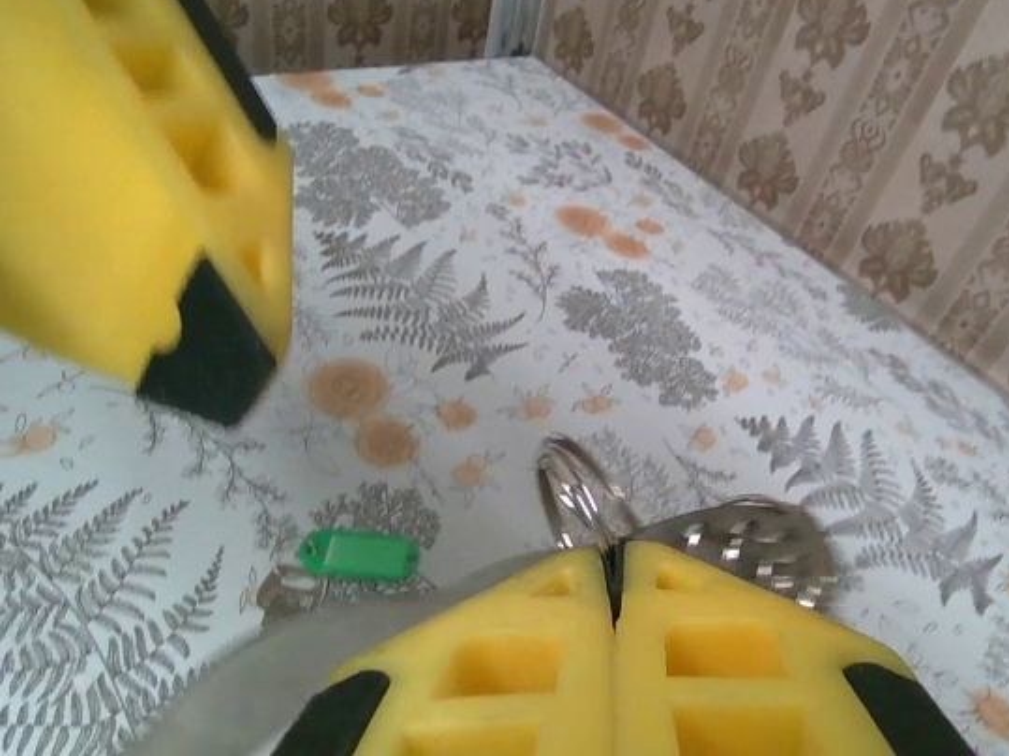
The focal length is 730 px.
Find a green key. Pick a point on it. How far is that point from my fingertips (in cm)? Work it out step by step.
Where the fingertips would meet: at (613, 584), depth ~ 9.3 cm
Green key: at (360, 554), depth ~ 30.3 cm
Ahead = object depth - fingertip depth = 30.3 - 9.3 = 21.0 cm
Right of the fingertips ~ -10.3 cm
Down from the fingertips ~ 6.8 cm
Straight-line distance = sqrt(ahead**2 + right**2 + down**2) = sqrt(21.0**2 + (-10.3)**2 + 6.8**2) = 24.4 cm
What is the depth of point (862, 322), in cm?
54.3
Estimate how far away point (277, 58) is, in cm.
69.5
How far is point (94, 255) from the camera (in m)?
0.088
